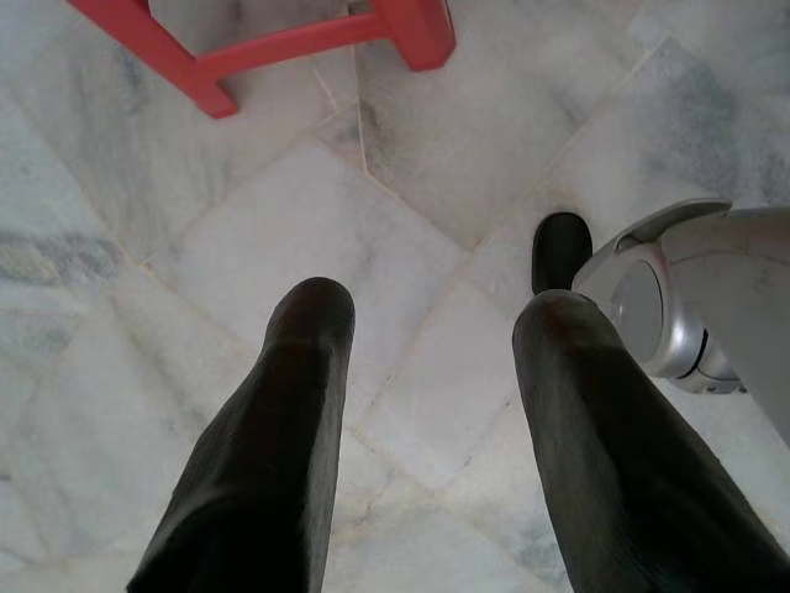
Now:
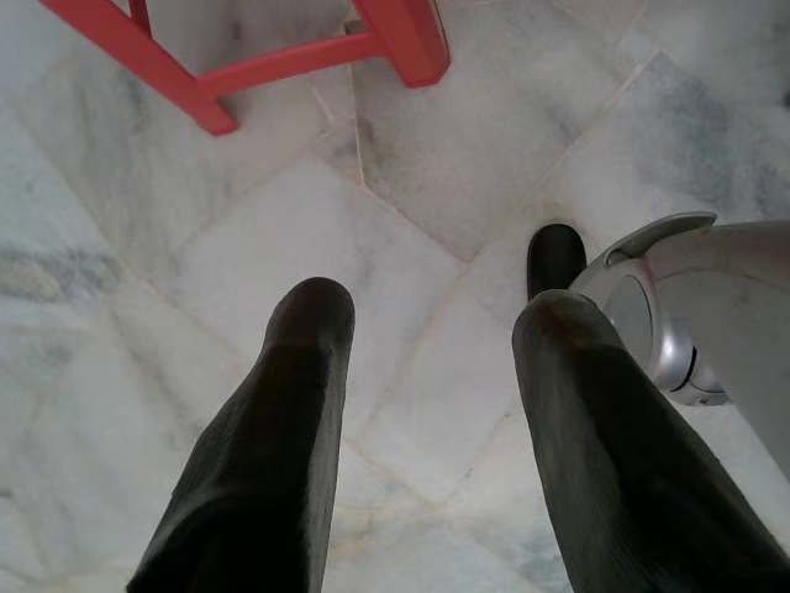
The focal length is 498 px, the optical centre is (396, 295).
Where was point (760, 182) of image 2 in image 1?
[768, 172]
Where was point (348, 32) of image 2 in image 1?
[352, 13]
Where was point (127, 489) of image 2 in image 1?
[126, 474]
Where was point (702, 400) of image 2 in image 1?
[710, 388]
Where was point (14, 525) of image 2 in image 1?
[13, 508]
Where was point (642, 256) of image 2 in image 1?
[654, 241]
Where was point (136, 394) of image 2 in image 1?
[135, 379]
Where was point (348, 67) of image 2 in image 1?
[351, 49]
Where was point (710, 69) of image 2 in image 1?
[720, 56]
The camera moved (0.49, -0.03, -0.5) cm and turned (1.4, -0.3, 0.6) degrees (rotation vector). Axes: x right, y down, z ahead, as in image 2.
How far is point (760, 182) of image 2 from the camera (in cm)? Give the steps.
Same point in image 1: (768, 172)
Lens distortion: small
With the camera's turn undone = (768, 172) rotated by (-1.4, 0.3, -0.6) degrees = (769, 180)
Shift in x = 769 − 760 = 9 px, too small to triangulate
Depth by eye ≈ 57.7 cm
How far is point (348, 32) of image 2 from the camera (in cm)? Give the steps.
Same point in image 1: (352, 13)
Lens distortion: small
With the camera's turn undone = (352, 13) rotated by (-1.4, 0.3, -0.6) degrees = (352, 29)
Shift in x = 352 − 348 = 4 px, too small to triangulate
Depth by eye ≈ 62.6 cm
